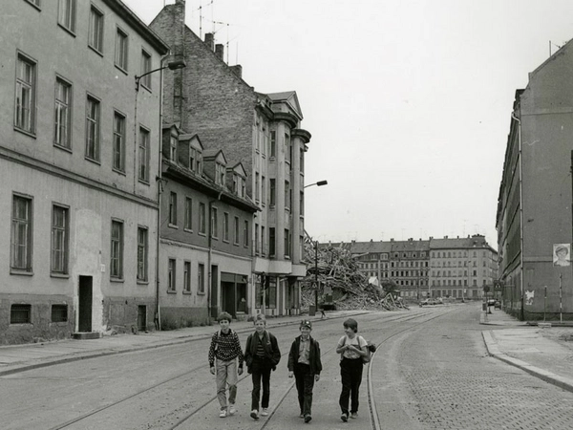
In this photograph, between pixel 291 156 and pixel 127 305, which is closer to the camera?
pixel 127 305

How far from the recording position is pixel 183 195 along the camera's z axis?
3534cm

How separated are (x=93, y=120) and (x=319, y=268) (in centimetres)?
5148

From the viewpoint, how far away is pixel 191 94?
159 ft

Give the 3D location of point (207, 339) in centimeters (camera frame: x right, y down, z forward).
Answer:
(-285, 451, 2683)

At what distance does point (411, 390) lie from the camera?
500 inches

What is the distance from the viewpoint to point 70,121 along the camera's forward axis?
81.0 ft

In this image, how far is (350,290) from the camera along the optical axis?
78.4 m

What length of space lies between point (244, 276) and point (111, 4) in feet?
70.0

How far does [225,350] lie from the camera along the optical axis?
33.1 ft

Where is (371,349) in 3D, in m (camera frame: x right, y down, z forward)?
(1.13, 1.79, 9.88)

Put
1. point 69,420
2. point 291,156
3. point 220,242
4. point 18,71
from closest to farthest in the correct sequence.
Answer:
point 69,420, point 18,71, point 220,242, point 291,156

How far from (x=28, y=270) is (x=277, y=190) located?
30.0 metres

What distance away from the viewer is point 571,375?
596 inches

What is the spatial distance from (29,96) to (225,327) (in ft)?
49.0

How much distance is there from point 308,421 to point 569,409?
421cm

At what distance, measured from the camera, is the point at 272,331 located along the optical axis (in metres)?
34.2

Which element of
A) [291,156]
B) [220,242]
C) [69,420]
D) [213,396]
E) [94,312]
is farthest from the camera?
[291,156]

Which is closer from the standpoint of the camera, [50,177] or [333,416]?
[333,416]

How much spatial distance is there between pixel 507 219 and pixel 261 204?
32631 mm

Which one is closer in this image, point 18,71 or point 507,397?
point 507,397

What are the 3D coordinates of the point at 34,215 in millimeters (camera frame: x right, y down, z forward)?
(-7551, 14, 22234)

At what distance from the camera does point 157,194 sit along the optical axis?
3203 cm
